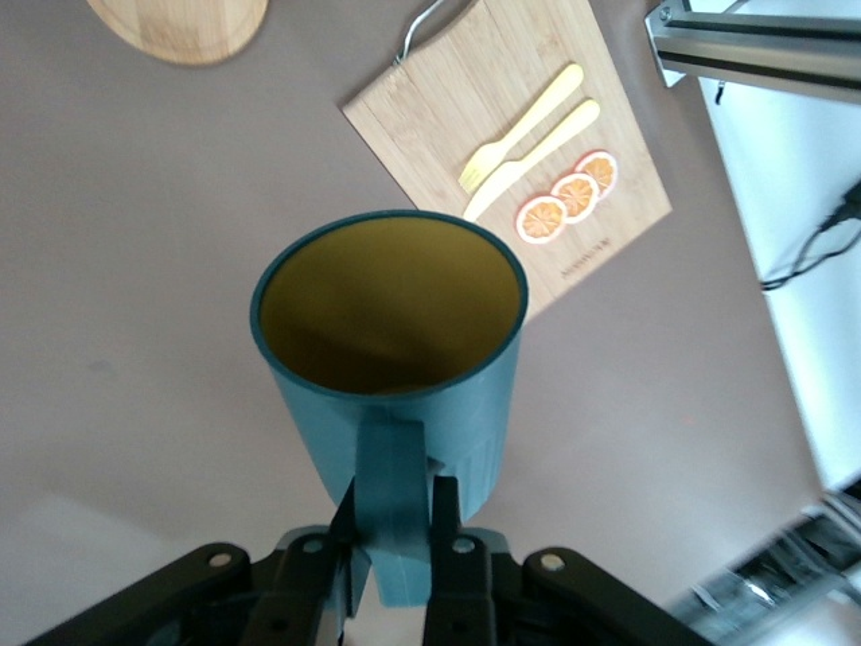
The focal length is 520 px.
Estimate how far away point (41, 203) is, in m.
0.443
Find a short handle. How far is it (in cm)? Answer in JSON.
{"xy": [393, 508], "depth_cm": 12.6}
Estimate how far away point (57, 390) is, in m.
0.535
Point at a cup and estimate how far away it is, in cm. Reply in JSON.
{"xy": [386, 316], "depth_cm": 21.2}
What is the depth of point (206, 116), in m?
0.446
